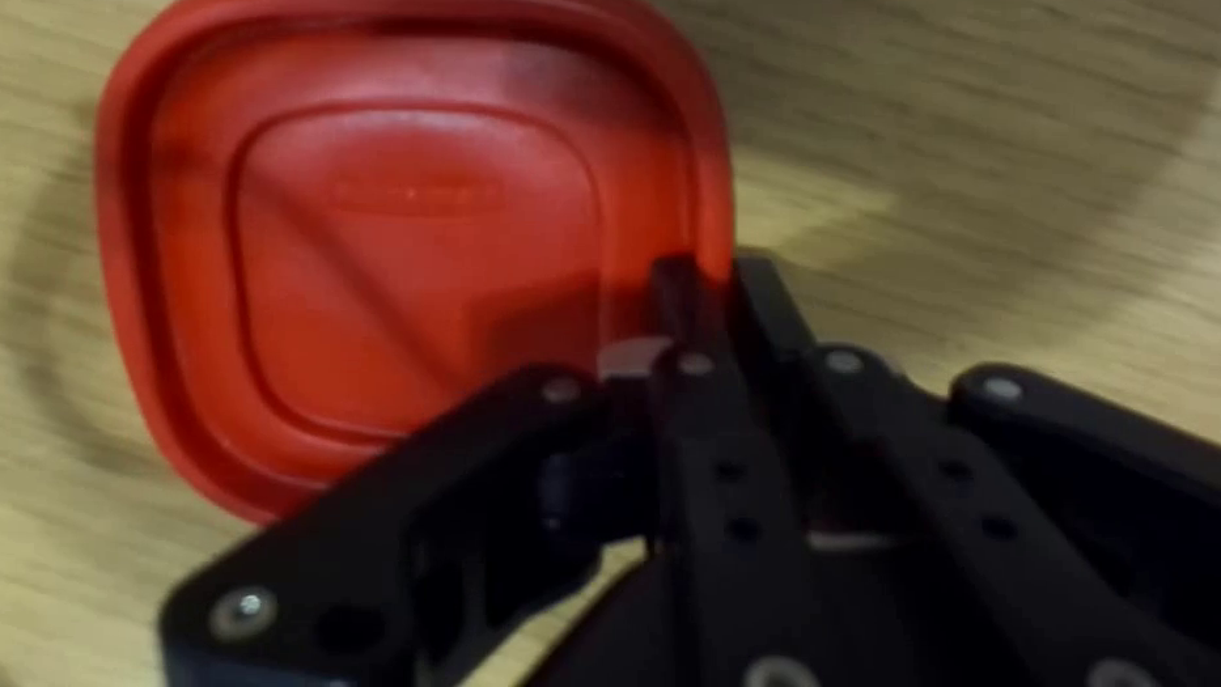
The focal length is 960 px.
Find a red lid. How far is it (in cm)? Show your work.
Location: (415, 135)
Edge pixels: (113, 312), (683, 41)
Apparent size = √((683 - 113)² + (312 - 41)²) = 631 px
Real size ≈ 11.4 cm
Distance from the camera = focal length · real size / apparent size = 960 · 11.4 / 631 = 17.3 cm
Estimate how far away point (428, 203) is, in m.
0.171
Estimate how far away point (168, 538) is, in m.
0.209
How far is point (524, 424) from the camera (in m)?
0.112
